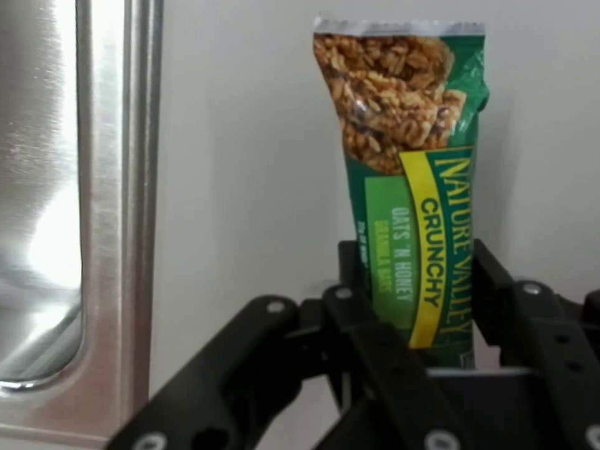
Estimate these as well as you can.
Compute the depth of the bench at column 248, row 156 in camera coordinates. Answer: 21.6 centimeters
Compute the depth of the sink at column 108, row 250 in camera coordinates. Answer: 22.3 centimeters
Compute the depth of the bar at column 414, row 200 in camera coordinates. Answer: 14.3 centimeters
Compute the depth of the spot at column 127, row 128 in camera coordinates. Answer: 20.3 centimeters
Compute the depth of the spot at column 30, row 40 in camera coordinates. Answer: 20.9 centimeters
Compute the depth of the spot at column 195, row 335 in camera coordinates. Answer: 25.4 centimeters
